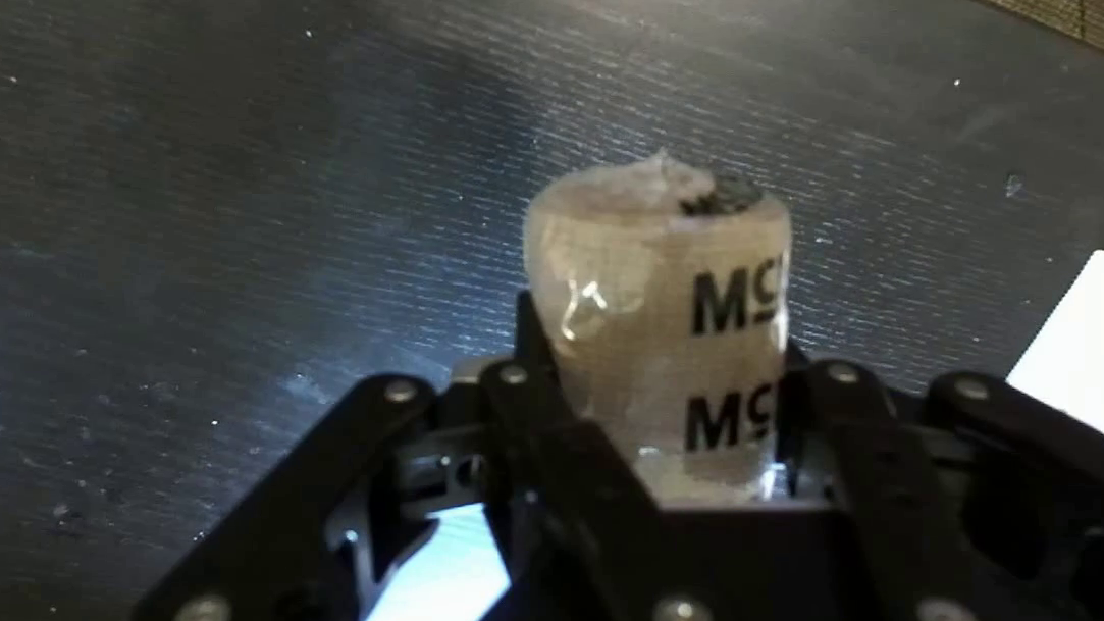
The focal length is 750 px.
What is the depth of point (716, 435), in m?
0.14
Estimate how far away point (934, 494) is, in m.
0.09
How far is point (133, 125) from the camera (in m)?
0.25
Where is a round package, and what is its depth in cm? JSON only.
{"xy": [645, 279], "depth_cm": 13.0}
